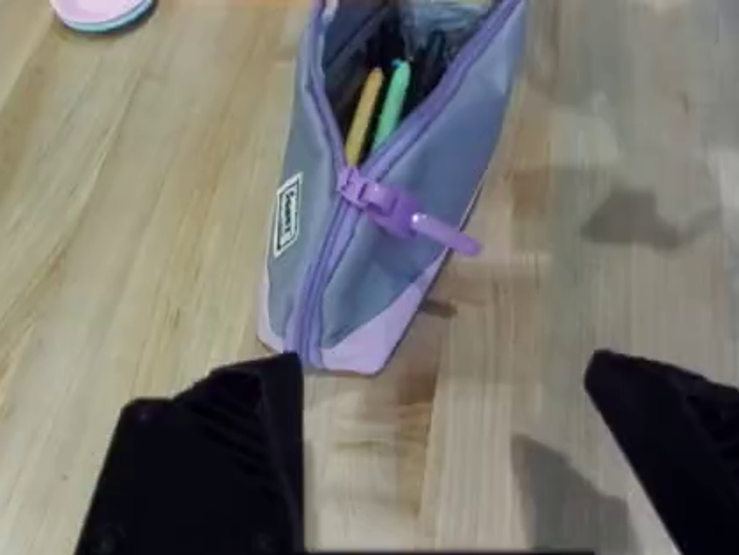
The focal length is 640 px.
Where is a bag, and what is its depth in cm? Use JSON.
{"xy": [368, 218], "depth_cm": 27.3}
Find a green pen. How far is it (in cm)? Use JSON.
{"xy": [400, 78], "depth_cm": 36.5}
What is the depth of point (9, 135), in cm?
43.7
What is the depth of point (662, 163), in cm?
36.8
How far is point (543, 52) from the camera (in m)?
0.412
